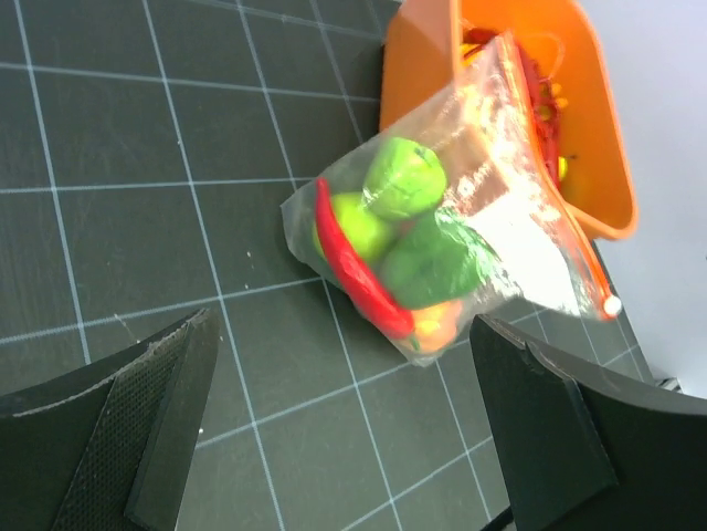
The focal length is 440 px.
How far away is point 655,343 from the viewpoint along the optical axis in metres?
0.768

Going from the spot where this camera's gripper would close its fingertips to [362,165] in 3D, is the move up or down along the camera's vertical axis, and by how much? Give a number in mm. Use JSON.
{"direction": "up", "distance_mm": 103}

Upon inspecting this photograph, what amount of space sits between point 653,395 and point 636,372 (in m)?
0.757

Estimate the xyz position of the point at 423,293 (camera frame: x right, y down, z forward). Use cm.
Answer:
(5.6, 2.1, 35.3)

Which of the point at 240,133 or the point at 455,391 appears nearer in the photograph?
the point at 240,133

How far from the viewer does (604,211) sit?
0.503 m

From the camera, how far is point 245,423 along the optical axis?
34.8 centimetres

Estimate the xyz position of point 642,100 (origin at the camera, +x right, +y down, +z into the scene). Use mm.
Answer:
(486, -283, 724)

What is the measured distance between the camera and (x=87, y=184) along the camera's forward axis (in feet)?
1.120

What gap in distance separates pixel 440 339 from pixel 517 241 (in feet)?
0.370

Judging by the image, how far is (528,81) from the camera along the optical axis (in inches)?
20.85

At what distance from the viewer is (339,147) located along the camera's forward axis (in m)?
0.501

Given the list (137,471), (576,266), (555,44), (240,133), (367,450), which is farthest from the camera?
(555,44)

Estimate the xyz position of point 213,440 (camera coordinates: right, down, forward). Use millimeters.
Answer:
(-108, 133, 332)

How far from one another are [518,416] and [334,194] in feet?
0.967

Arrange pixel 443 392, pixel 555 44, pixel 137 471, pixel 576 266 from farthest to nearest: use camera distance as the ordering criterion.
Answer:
pixel 555 44
pixel 443 392
pixel 576 266
pixel 137 471

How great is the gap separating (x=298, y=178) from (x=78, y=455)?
0.403m

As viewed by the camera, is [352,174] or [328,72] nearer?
[352,174]

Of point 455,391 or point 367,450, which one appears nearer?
point 367,450

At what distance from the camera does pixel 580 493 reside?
0.265ft

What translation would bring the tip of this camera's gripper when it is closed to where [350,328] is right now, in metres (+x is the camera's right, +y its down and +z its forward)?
(0.000, 0.041, 0.281)

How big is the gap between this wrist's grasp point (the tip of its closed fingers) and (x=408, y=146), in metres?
0.231

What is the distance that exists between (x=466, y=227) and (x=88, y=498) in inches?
11.77

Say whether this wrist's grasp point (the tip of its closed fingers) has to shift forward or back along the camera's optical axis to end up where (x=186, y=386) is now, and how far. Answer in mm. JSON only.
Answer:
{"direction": "back", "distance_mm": 31}

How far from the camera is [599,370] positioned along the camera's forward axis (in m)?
0.092

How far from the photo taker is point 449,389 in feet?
1.550

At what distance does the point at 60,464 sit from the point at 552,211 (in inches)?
14.66
